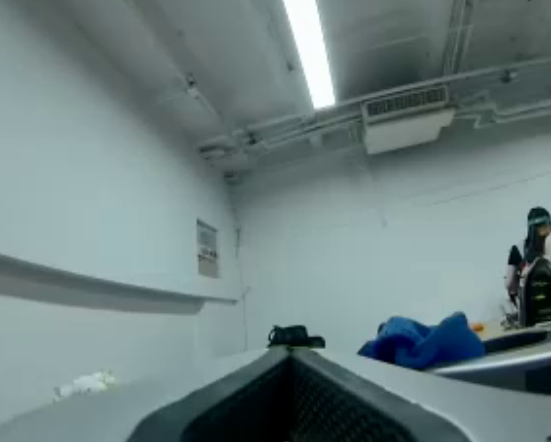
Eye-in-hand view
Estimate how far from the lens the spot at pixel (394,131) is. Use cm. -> About 284.2 cm.
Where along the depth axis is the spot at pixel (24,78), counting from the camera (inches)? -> About 47.3 in.
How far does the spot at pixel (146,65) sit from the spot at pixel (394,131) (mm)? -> About 2422 mm.
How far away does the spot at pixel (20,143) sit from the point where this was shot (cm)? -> About 117.9 cm.
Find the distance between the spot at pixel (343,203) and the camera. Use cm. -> About 330.1 cm.
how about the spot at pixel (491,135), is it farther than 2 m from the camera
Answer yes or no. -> Yes.
